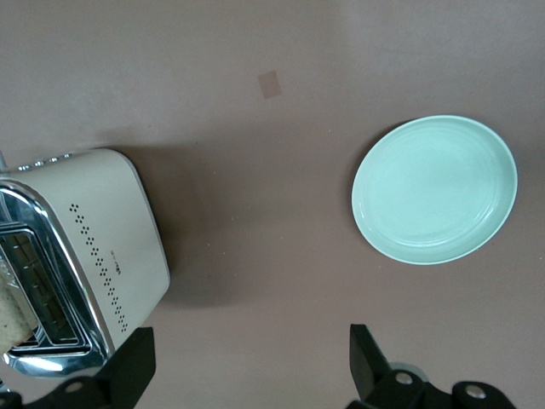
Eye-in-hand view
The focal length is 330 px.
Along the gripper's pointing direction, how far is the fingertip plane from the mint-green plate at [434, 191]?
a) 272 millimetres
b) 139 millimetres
a
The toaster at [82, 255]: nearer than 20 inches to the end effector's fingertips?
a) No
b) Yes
b
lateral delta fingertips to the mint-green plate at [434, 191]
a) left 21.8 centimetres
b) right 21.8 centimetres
b
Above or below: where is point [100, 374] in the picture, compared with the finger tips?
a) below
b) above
a
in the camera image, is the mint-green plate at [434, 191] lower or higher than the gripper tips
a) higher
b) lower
a
